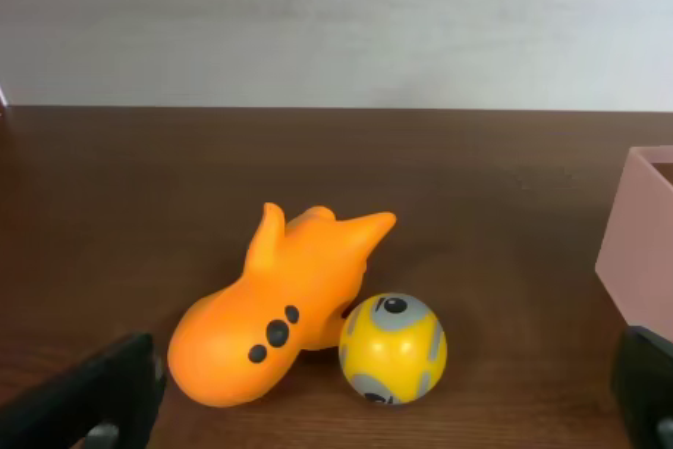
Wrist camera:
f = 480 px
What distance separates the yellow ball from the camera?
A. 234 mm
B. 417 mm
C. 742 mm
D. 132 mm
A. 234 mm
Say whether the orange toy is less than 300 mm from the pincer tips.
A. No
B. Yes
B. Yes
